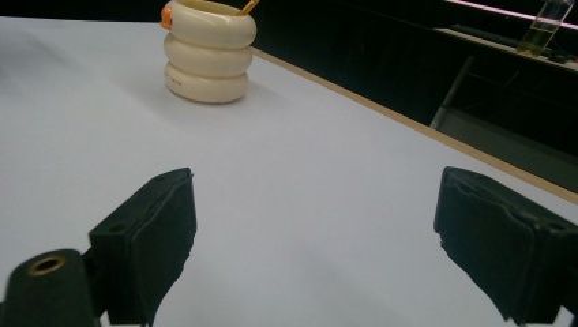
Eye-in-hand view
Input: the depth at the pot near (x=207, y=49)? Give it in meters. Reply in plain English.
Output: Somewhere near 0.318 meters.
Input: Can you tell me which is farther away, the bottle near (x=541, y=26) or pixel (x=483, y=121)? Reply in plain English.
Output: Pixel (x=483, y=121), it's more distant.
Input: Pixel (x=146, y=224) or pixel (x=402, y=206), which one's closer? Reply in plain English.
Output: Looks like pixel (x=146, y=224).
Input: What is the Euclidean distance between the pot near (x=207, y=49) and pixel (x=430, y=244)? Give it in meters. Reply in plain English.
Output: It comes to 0.285 meters.
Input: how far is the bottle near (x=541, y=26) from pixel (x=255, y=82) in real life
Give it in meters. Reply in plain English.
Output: Approximately 1.117 meters.
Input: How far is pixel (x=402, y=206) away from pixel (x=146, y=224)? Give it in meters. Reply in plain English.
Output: I'd say 0.243 meters.
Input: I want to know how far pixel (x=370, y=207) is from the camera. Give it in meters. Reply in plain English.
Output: The depth is 0.254 meters.
